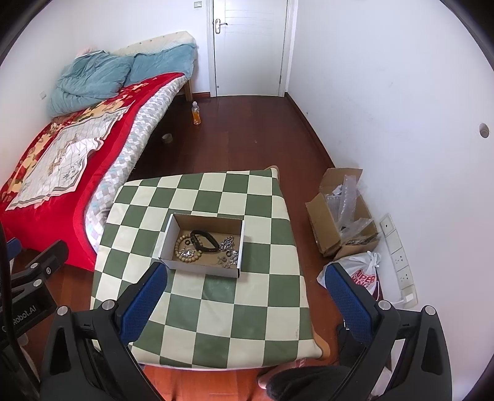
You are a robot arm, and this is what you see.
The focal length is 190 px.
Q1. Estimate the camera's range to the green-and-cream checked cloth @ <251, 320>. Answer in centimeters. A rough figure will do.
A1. Along the camera's viewing axis, the green-and-cream checked cloth @ <251, 320> is 38 cm out.

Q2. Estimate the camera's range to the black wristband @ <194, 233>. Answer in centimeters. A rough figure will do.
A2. Along the camera's viewing axis, the black wristband @ <194, 233> is 48 cm out.

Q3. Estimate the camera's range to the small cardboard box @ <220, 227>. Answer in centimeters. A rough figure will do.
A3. Along the camera's viewing axis, the small cardboard box @ <220, 227> is 48 cm out.

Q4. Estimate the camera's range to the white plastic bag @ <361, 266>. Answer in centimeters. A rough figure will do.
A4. Along the camera's viewing axis, the white plastic bag @ <361, 266> is 70 cm out.

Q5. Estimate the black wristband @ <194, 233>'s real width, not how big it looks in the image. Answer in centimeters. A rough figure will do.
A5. The black wristband @ <194, 233> is roughly 6 cm across.

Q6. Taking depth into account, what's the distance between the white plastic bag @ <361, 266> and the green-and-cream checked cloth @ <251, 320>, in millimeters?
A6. A string stretched from the white plastic bag @ <361, 266> to the green-and-cream checked cloth @ <251, 320> would measure 590 mm.

